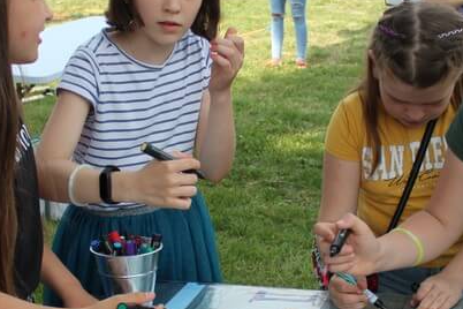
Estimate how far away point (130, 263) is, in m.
1.763
